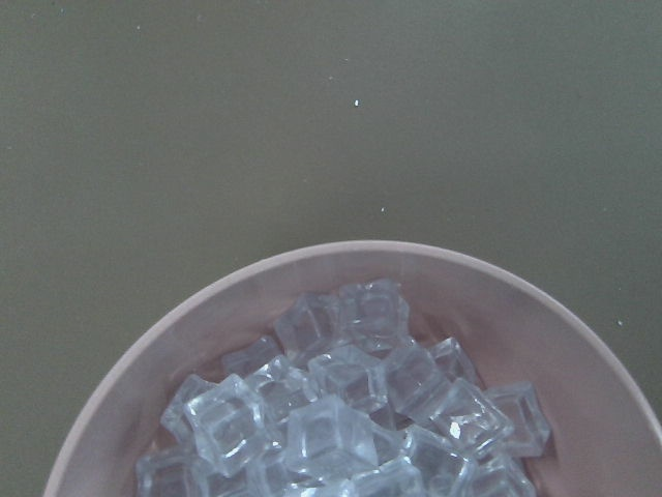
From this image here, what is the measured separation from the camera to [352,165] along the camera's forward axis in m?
0.259

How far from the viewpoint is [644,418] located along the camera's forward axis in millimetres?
152

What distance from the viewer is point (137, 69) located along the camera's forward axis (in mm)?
256

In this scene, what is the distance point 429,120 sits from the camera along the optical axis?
10.44 inches

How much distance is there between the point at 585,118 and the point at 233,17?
20.6cm

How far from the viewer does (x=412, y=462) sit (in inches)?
7.08

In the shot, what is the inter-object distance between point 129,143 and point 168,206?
3.9 cm

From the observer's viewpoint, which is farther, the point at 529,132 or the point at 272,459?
the point at 529,132

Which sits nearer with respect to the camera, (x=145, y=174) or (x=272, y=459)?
(x=272, y=459)

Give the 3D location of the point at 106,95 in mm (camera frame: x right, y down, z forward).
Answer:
(-119, -82, 253)

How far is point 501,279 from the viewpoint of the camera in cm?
15.4

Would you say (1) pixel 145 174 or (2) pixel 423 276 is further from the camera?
(1) pixel 145 174

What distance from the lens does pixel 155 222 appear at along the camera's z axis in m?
0.247

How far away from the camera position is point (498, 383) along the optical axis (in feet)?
0.681

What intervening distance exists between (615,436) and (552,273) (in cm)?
10.9

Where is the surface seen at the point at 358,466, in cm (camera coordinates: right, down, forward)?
(0.9, 7.2, 16.0)

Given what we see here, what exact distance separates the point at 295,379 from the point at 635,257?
0.204 metres
